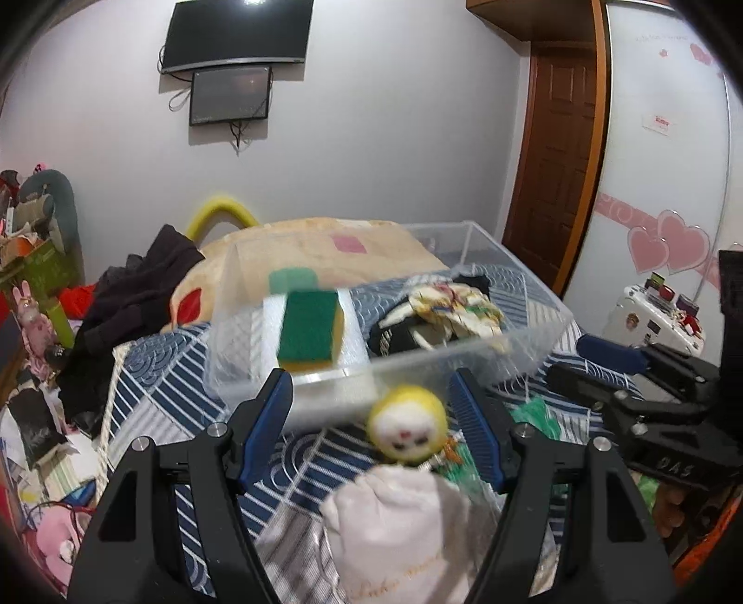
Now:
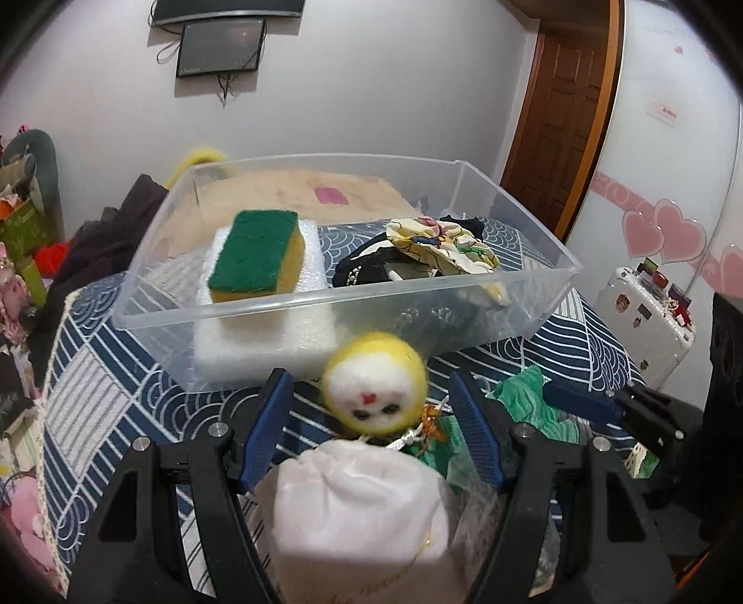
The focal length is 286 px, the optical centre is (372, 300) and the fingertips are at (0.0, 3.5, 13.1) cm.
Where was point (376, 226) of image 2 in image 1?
[398, 284]
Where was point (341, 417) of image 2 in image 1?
[383, 450]
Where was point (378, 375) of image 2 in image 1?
[410, 417]
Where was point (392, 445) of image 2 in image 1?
[422, 466]
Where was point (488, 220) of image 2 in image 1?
[496, 268]
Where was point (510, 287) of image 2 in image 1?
[513, 338]
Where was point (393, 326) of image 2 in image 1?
[418, 378]
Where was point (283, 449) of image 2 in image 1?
[339, 477]
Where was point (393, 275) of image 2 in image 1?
[416, 337]
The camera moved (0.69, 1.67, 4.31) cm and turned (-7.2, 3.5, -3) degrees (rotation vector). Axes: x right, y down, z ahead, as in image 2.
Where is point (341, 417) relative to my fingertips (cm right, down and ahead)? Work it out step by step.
Match in image 1: (383, 450)
Lens distortion: too large to triangulate
Estimated depth ≈ 12.0 cm
Right of the camera ≈ -1.4 cm
Down from the camera ≈ 5.2 cm
From the fingertips = (right, down, depth) − fingertips = (-1.4, 5.2, 12.0) − (0.0, 3.5, 13.1) = (-1.4, 1.7, -1.1) cm
If I closed now, would that point be between the fingertips? maybe
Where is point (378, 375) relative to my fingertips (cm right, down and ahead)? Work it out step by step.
Match in image 1: (410, 417)
Lens distortion: small
With the camera's turn undone = (410, 417) rotated by (7.2, -3.5, 3) degrees = (386, 378)
Shift in x = 386 − 378 = 8 px, too small to triangulate
Estimated depth ≈ 10.8 cm
Right of the camera = (x − centre x) × depth / focal length = (378 − 372) × 10.8 / 286 = 0.2 cm
Down from the camera = (y − centre y) × depth / focal length = (375 − 300) × 10.8 / 286 = 2.8 cm
From the fingertips = (right, down, depth) − fingertips = (0.2, 2.8, 10.8) − (0.0, 3.5, 13.1) = (0.2, -0.7, -2.3) cm
If I closed now, would that point be between the fingertips? maybe
